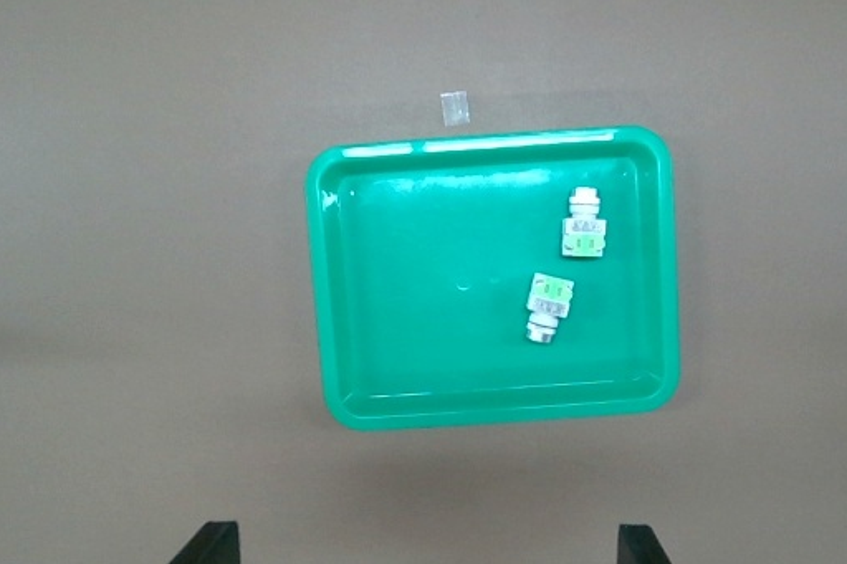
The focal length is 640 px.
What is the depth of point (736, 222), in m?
0.611
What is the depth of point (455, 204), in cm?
60.8
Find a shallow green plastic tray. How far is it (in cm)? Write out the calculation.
Position in the image: (430, 232)
Opposite edges: (315, 290), (675, 266)
Span in pixels = sqrt((675 - 315)^2 + (290 - 266)^2) = 361 px
Actual span: about 33.2 cm
Distance = focal length * actual span / span in pixels = 640 * 33.2 / 361 = 58.9 cm
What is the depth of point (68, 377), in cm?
63.3
